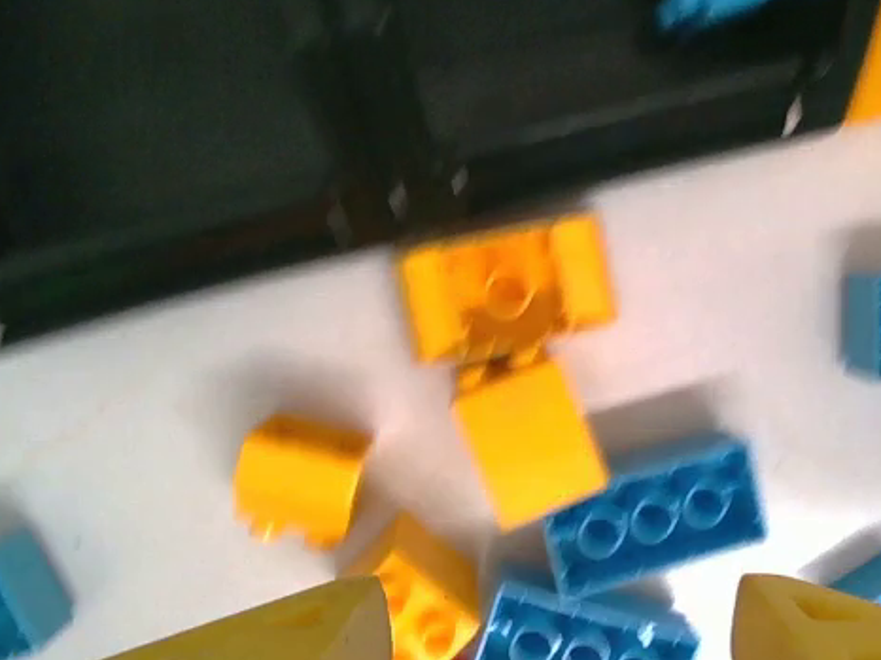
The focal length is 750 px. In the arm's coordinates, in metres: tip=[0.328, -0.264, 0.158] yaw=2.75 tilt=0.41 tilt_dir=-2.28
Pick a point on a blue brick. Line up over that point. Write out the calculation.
Blue brick: at (581, 651)
Going straight down, the gripper lands at: (505, 442)
Gap right in the picture ≈ 0.022 m
Gap up in the picture ≈ -0.067 m
Picture right, in the arm's axes = (cos(yaw), sin(yaw)) = (cos(2.75), sin(2.75)) = (-0.924, 0.382)
Picture up, in the arm's axes = (-sin(yaw), cos(yaw)) = (-0.382, -0.924)
Move = gap right × picture right + gap up × picture up = 0.022 × (-0.924, 0.382) + (-0.067) × (-0.382, -0.924) = (0.005, 0.070) m
Goal = tip + move = (0.328, -0.264) + (0.005, 0.070) = (0.333, -0.194) m
Distance to move = √(0.005² + 0.070²) = 0.070 m
Lined up already (within 0.02 m)? 0.070 ≥ 0.02, so no
